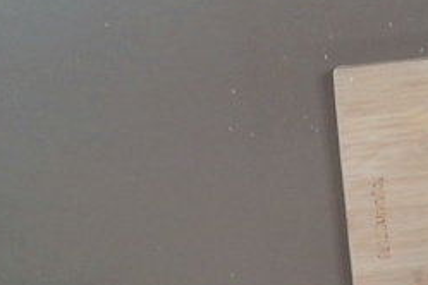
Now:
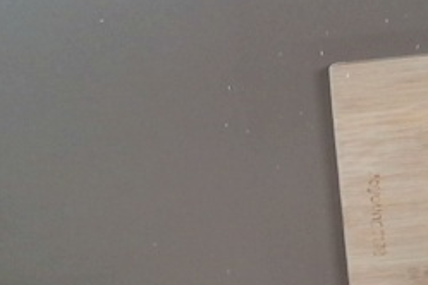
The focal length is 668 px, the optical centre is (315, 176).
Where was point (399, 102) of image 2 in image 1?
[403, 105]
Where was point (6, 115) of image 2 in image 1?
[11, 119]
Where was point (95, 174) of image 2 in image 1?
[100, 177]
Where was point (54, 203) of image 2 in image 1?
[58, 206]
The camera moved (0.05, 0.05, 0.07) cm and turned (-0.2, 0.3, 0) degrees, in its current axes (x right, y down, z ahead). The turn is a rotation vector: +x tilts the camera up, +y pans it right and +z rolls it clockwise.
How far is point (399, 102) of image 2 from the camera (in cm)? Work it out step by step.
Same point in image 1: (403, 105)
Lens distortion: small
Without the rotation = (403, 105) rotated by (0.2, -0.3, 0) degrees = (399, 103)
Parallax in y = 103 − 102 = 1 px, too small to triangulate
Depth ≈ 50.4 cm
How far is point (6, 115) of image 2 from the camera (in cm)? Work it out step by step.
Same point in image 1: (11, 119)
Lens distortion: small
Without the rotation = (11, 119) rotated by (0.2, -0.3, 0) degrees = (7, 117)
Parallax in y = 117 − 115 = 2 px, too small to triangulate
Depth ≈ 51.4 cm
